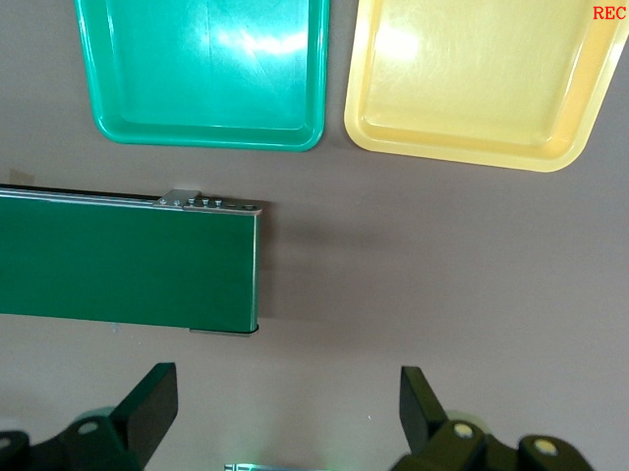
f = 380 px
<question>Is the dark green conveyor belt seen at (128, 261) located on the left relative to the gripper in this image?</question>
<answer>yes</answer>
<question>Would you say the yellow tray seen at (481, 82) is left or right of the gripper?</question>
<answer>right</answer>
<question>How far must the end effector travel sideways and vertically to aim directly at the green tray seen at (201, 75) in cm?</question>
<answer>left by 11.3 cm, up by 20.7 cm</answer>
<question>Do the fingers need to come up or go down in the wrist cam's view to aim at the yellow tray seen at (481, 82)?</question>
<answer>up</answer>
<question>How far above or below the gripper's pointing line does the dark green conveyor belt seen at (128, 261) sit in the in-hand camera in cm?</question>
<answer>up by 0.2 cm</answer>
